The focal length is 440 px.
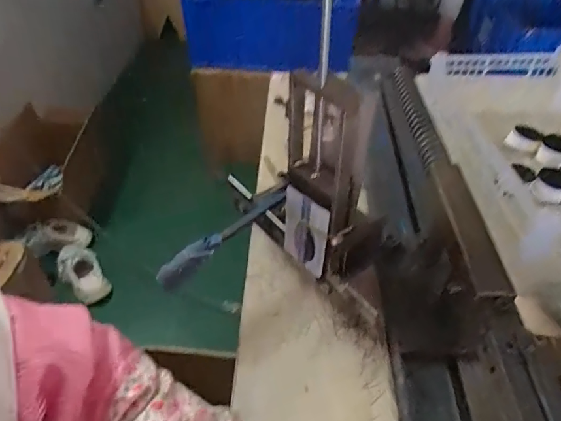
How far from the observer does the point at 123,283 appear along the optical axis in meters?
1.65

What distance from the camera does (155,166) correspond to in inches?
56.63

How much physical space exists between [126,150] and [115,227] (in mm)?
329

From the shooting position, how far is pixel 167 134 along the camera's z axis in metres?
1.37

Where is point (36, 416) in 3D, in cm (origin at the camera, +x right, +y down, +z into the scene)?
(-13.0, 11.0, 23.5)

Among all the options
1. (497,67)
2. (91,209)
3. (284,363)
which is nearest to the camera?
(284,363)

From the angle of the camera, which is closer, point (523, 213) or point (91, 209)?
point (523, 213)

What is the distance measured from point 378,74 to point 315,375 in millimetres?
557

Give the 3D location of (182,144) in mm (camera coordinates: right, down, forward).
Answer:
(-314, -213, 1415)

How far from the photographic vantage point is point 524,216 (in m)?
0.51

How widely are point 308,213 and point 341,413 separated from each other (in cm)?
19.9

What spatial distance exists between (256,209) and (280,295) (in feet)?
0.35

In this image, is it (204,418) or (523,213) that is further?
(523,213)

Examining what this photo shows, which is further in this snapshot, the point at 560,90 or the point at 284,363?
the point at 560,90

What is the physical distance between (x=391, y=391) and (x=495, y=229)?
0.25 meters

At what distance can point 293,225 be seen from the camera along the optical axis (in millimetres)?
425

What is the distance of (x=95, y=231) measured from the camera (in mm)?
1520

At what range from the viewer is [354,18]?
121.6cm

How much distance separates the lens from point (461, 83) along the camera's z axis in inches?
29.70

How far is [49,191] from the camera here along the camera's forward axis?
1422 mm

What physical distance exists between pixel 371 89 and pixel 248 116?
97.7 centimetres

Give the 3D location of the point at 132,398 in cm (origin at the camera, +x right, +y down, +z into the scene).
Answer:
(-9.3, 11.8, 27.7)

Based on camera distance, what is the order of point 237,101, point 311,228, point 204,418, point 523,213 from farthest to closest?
1. point 237,101
2. point 523,213
3. point 311,228
4. point 204,418
